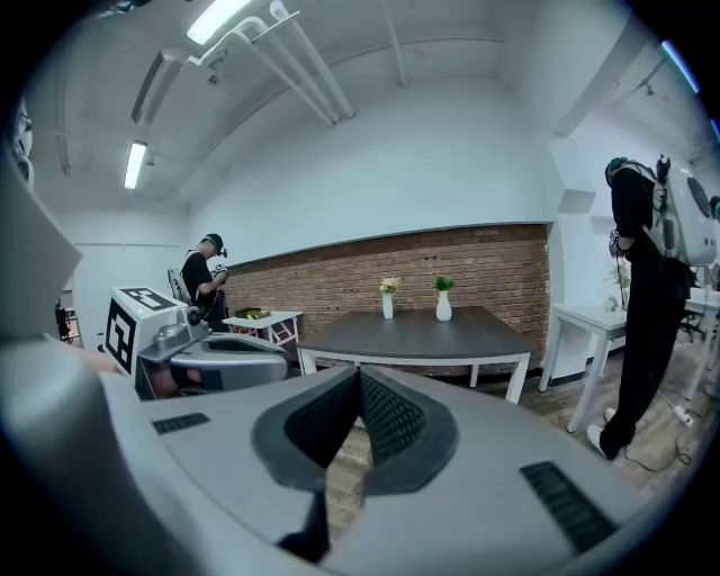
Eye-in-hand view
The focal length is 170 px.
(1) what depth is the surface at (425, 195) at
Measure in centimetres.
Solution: 123.9
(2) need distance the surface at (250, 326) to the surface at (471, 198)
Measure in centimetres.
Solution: 224.0
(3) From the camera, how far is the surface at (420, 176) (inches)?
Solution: 48.7
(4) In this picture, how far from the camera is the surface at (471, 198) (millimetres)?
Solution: 1120
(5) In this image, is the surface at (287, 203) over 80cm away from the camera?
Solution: yes
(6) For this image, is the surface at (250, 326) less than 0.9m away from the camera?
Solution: no
